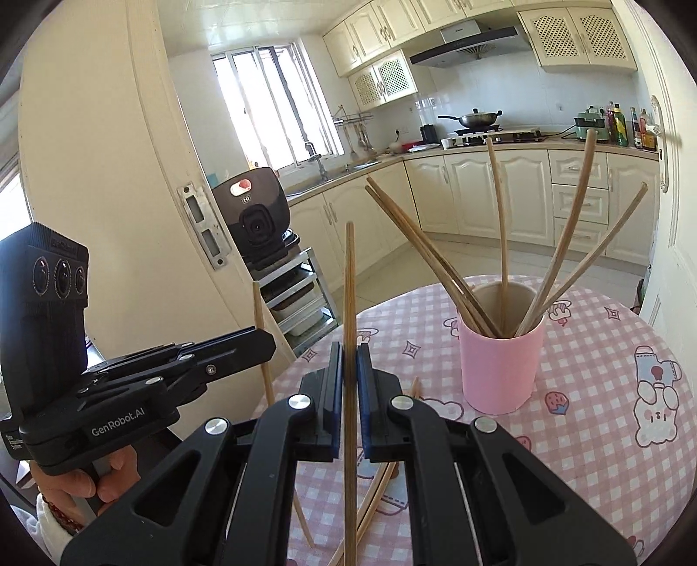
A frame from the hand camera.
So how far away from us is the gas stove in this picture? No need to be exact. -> 174 cm
